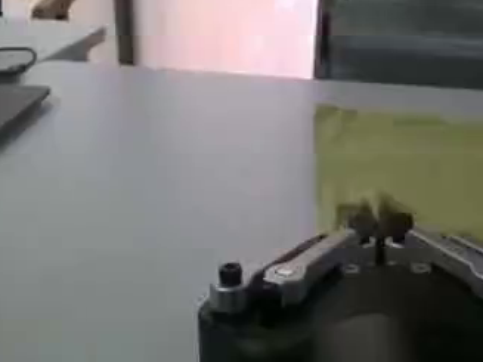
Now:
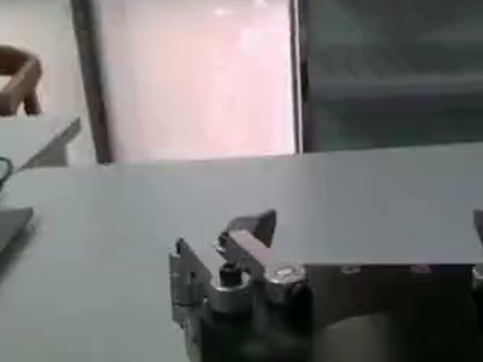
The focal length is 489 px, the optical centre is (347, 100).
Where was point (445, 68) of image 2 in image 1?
[468, 34]
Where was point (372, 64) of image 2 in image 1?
[396, 22]
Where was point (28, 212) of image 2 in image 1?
[45, 89]
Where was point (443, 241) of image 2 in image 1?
[433, 160]
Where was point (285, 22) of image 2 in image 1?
out of view
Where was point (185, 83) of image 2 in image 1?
[211, 25]
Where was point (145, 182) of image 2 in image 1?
[157, 82]
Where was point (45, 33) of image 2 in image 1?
out of view
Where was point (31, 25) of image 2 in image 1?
out of view
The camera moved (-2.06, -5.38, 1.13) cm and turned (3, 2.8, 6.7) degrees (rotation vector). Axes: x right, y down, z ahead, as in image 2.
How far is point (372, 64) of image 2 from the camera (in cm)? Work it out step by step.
Same point in image 1: (396, 22)
Lens distortion: small
Without the rotation = (396, 22) rotated by (-3, -2.8, -6.7) degrees = (364, 44)
Parallax in y = 44 - 64 = -20 px
Pixels from centre = 44 - 100 = -56 px
Depth = (focal length * move down - pixels from centre * move ahead) / parallax = (489 * (-5.38) - (-56) * 1.13) / (-20) = (-2630.82 - (-63.28)) / (-20) = -2567.54 / (-20) = 128.4 cm
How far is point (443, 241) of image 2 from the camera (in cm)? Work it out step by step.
Same point in image 1: (433, 160)
Lens distortion: small
Without the rotation = (433, 160) rotated by (-3, -2.8, -6.7) degrees = (417, 176)
Parallax in y = 176 - 241 = -65 px
Pixels from centre = 176 - 100 = 76 px
Depth = (focal length * move down - pixels from centre * move ahead) / parallax = (489 * (-5.38) - 76 * 1.13) / (-65) = (-2630.82 - 85.88) / (-65) = -2716.7 / (-65) = 41.8 cm
